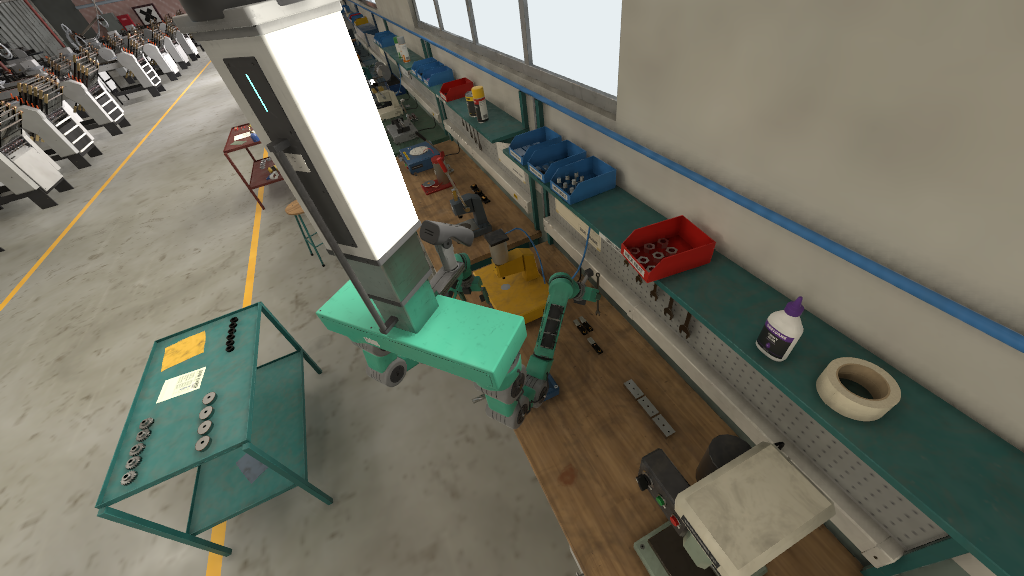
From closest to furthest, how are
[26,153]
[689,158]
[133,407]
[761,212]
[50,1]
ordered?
[761,212] → [689,158] → [133,407] → [26,153] → [50,1]

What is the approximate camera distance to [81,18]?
21.67 m

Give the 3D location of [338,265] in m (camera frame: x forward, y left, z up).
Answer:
(3.923, 1.828, 0.237)

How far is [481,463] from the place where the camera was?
7.399 feet

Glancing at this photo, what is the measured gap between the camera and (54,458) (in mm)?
2708

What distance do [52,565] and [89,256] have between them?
4364mm

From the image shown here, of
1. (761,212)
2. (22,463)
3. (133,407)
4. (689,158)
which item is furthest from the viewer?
(22,463)

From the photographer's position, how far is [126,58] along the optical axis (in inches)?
433.57

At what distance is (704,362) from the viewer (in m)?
1.34

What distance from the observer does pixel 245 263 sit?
13.784 ft

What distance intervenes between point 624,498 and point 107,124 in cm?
1346.3

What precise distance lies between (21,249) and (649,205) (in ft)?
27.65

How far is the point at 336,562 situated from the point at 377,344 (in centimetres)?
172.0

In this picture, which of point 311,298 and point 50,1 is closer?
point 311,298

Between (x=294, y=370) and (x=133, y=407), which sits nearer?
(x=133, y=407)

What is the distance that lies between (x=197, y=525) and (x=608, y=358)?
2280 mm

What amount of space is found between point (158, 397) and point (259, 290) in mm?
2081

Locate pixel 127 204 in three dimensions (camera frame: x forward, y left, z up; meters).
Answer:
(5.900, 6.094, 1.324)

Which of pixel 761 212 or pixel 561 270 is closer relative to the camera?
pixel 761 212

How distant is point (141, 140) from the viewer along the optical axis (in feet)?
27.70

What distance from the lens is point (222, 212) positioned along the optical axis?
205.33 inches

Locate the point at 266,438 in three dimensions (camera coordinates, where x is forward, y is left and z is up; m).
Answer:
(2.243, 1.479, -0.907)

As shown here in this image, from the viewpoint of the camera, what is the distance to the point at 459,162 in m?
3.30
